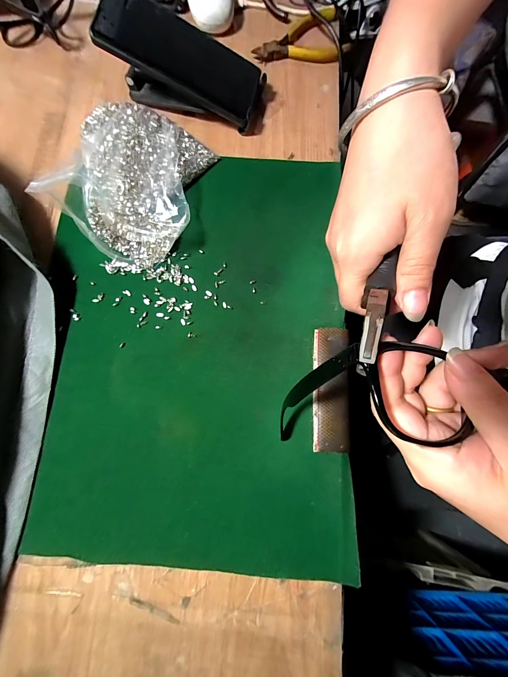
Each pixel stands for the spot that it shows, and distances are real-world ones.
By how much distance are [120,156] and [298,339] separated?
268 mm

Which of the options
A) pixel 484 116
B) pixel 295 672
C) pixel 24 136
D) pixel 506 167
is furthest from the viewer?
pixel 484 116

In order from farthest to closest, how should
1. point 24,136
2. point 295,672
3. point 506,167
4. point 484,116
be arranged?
point 484,116
point 506,167
point 24,136
point 295,672

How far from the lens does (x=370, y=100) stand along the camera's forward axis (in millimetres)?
129

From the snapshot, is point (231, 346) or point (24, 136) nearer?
point (231, 346)

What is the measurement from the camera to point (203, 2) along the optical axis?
332mm

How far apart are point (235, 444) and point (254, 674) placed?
0.591ft

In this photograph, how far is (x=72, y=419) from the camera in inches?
10.41

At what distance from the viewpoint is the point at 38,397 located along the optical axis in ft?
0.854

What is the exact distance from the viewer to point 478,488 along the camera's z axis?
12.2 centimetres

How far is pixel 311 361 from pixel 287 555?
6.83 inches

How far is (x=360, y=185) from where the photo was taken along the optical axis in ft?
0.462

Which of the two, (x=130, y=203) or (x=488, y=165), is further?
(x=488, y=165)

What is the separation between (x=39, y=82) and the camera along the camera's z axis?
337 millimetres

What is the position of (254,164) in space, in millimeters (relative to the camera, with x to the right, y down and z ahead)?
(1, -203, 317)

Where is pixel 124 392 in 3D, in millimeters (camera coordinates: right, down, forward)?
(-128, 53, 269)

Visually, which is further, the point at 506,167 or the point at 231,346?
the point at 506,167

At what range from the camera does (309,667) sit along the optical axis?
228 millimetres

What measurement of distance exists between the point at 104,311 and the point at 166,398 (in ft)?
0.369

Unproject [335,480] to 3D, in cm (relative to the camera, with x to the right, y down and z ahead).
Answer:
(7.6, 13.1, 25.2)

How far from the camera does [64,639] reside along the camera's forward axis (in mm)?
230

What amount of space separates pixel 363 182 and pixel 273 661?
1.192 feet

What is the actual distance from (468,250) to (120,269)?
0.411 meters
